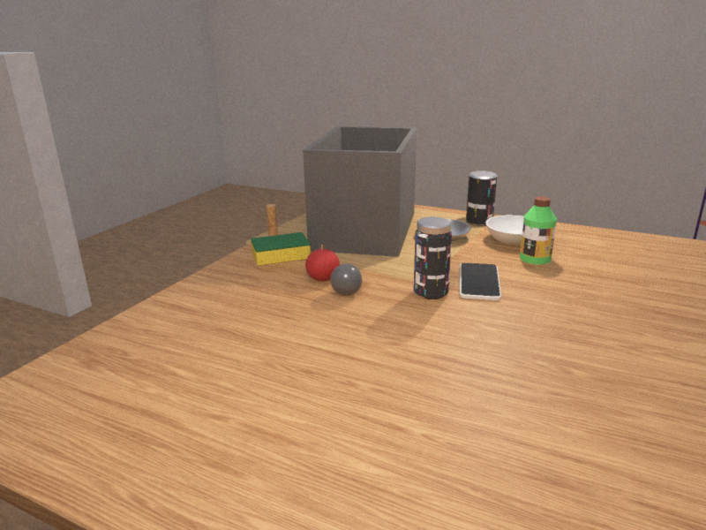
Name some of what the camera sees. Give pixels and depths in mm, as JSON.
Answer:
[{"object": "sponge", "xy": [280, 248], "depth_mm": 1129}, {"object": "bottle", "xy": [538, 232], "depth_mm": 1089}, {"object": "cylinder", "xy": [272, 219], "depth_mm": 1263}, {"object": "phone", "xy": [479, 282], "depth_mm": 1021}]

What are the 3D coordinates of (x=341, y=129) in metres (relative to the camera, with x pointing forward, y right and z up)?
(1.373, -0.030, 0.339)

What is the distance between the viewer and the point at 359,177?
1.113 metres

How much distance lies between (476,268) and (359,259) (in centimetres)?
24.0

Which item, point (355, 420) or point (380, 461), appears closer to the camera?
point (380, 461)

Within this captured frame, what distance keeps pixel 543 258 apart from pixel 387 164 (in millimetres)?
366

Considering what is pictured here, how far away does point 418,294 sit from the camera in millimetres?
979

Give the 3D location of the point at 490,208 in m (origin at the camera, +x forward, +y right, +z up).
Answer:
(1.317, 0.329, 0.134)

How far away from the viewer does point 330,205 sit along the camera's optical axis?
3.770 feet

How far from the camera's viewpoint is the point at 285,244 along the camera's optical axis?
1141 millimetres

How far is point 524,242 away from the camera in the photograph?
1.117 m

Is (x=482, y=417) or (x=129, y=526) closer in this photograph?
(x=129, y=526)

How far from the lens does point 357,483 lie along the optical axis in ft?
1.916

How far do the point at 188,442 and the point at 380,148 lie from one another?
3.016 ft

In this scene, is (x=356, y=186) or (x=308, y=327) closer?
(x=308, y=327)

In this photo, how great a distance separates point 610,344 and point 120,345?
748mm

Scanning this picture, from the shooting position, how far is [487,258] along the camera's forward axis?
1.148 metres

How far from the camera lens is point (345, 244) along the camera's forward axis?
1.177m
